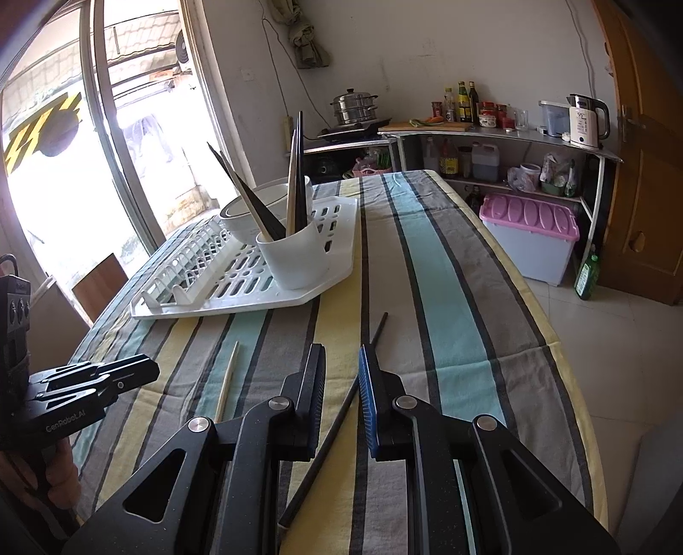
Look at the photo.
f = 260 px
> dist pixel (339, 450) to pixel (448, 429)? Measure in cm. A rough figure will do.
11cm
> How distant is pixel (382, 150) from pixel (149, 209)? Measure in cm. A rough figure will do.
123cm
> pixel (149, 209) further than 48cm from cam
Yes
> Depth of pixel (181, 273) from the viewer? Measure in cm. A rough figure will do.
40cm
> Can you tell how far pixel (277, 197) is from the camera? Measure in cm. A rough figure will do.
42cm
